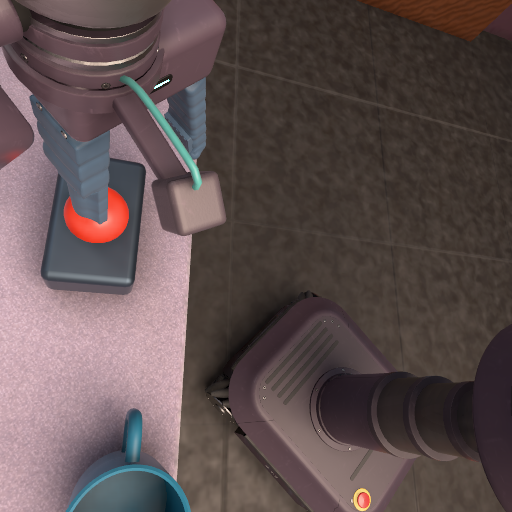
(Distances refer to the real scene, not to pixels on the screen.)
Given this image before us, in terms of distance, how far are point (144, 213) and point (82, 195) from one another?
17.5 cm

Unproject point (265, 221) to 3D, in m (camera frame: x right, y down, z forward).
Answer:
(0.031, -0.113, 1.328)

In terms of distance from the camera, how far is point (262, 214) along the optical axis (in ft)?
4.37

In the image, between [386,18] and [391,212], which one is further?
[386,18]

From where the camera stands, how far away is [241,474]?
1.08 metres

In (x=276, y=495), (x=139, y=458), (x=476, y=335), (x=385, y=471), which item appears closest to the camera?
(x=139, y=458)

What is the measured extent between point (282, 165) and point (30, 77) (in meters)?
1.28

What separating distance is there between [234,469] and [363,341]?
48.3 cm

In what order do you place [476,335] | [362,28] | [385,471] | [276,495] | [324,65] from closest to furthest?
[385,471] < [276,495] < [476,335] < [324,65] < [362,28]

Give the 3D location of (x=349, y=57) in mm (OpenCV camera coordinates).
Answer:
(388, -824, 1688)

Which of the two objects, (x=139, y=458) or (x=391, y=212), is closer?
(x=139, y=458)

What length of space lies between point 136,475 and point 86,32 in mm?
357

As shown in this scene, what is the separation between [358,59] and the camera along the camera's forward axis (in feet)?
5.59

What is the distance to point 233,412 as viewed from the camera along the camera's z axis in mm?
970

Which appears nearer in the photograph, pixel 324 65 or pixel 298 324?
pixel 298 324

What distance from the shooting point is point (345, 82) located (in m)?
1.64

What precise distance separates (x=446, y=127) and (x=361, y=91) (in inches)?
16.93

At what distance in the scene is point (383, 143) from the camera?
161.1cm

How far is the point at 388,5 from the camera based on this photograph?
1.83m

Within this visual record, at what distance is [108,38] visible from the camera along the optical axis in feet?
0.50

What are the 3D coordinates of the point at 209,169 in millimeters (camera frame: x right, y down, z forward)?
(-150, -279, 1313)

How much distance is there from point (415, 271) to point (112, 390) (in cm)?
131.0

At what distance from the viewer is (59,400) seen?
36.9cm
